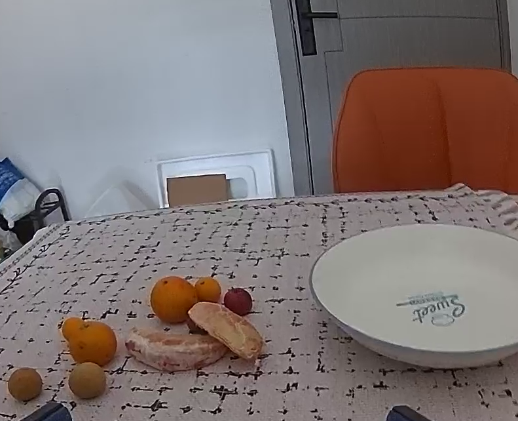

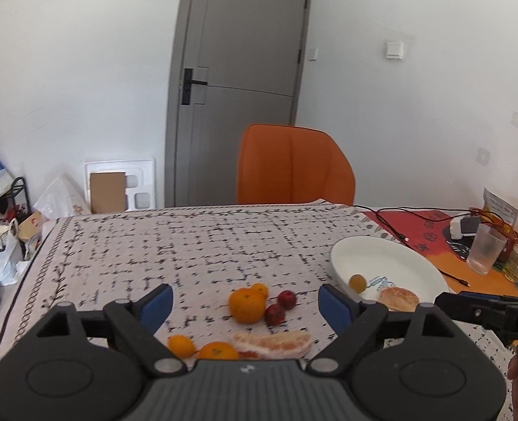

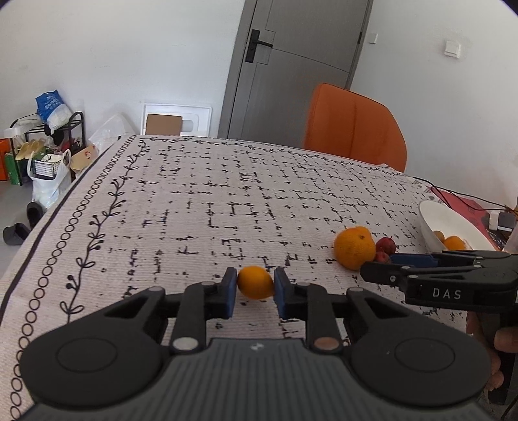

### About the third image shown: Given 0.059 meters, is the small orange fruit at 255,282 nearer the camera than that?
No.

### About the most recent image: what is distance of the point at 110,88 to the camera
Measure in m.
I'd estimate 1.22 meters.

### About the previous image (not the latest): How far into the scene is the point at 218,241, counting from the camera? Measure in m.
That's 0.43 meters.

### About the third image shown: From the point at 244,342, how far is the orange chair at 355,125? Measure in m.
roughly 0.88 meters

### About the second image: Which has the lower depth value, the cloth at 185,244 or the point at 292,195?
The cloth at 185,244 is closest.

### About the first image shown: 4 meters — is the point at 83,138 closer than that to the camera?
Yes.

